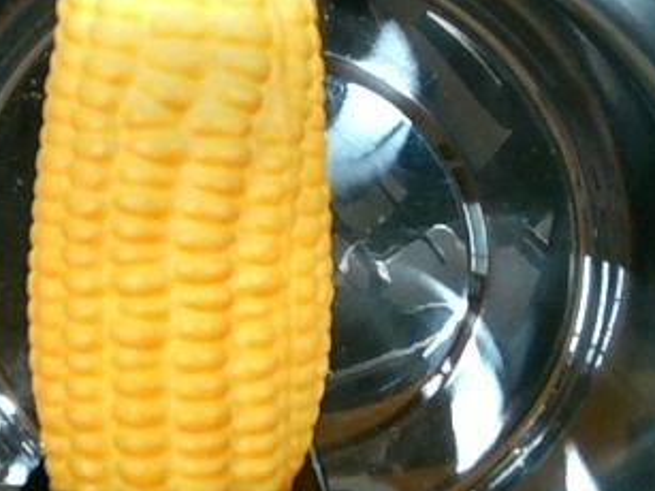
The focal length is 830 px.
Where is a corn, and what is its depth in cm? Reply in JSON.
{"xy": [180, 229], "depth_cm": 11.0}
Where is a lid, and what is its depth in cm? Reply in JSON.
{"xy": [502, 252], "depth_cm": 23.9}
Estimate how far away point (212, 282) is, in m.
0.111
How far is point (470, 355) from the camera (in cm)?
24.0
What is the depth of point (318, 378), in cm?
12.5
